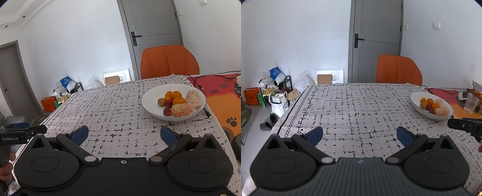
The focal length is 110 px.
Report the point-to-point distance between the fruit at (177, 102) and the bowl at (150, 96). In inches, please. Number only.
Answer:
4.1
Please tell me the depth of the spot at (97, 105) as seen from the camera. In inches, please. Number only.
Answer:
17.9
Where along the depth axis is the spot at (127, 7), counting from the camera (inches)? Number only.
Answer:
50.9
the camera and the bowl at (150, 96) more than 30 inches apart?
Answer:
No.
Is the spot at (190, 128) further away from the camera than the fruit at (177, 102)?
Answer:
No.
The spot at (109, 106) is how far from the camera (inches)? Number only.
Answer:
16.8
